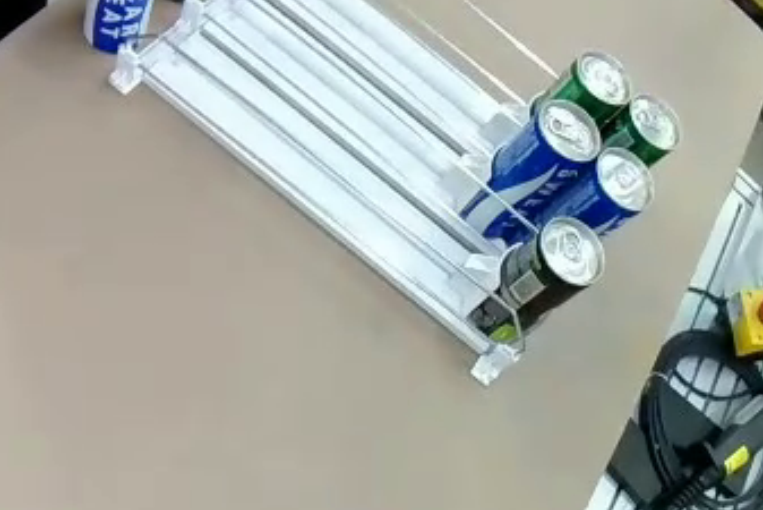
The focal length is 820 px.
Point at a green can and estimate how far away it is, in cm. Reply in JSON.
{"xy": [648, 128], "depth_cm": 60.5}
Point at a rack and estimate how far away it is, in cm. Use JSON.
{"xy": [361, 123], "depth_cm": 65.6}
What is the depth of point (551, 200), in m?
0.607
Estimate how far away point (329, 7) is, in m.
0.684
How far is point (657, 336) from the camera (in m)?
0.729
